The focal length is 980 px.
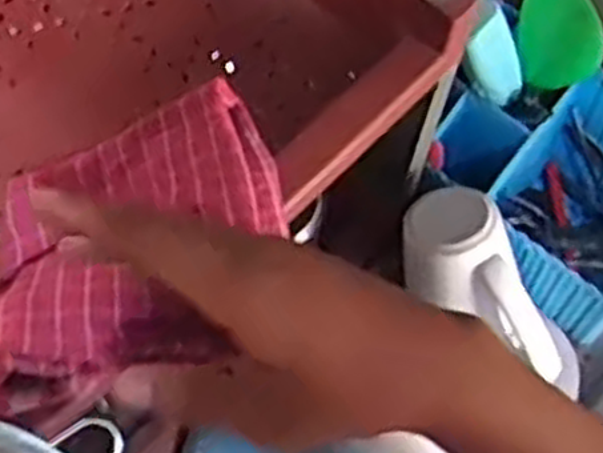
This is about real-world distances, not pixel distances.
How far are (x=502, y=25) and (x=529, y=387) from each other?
0.309 metres

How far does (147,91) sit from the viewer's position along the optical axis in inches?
22.64

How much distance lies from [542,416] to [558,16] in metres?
0.335

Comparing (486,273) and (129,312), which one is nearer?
(129,312)

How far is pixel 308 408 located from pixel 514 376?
0.089m

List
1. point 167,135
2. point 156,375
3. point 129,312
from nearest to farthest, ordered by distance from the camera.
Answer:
point 156,375
point 129,312
point 167,135

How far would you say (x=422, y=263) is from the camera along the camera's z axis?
2.091 feet

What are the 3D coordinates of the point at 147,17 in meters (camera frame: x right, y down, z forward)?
(-0.094, -0.127, 0.600)

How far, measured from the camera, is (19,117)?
1.846 feet

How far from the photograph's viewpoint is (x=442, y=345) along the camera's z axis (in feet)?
1.255

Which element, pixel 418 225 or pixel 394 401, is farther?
pixel 418 225

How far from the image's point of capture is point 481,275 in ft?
2.063

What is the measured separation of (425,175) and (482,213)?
80 millimetres

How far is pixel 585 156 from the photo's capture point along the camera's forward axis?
2.423 ft

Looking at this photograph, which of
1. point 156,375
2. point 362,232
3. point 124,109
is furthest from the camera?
point 362,232

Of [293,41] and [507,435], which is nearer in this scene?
[507,435]

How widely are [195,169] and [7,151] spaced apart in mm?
131

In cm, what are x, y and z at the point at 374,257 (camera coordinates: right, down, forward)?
(5.3, 2.3, 71.2)

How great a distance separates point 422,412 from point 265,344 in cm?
6.8

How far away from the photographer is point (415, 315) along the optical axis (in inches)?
15.24

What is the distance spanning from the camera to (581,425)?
1.319ft

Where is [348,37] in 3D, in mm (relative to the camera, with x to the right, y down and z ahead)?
(28, -113, 590)

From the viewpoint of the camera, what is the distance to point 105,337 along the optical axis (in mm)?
432
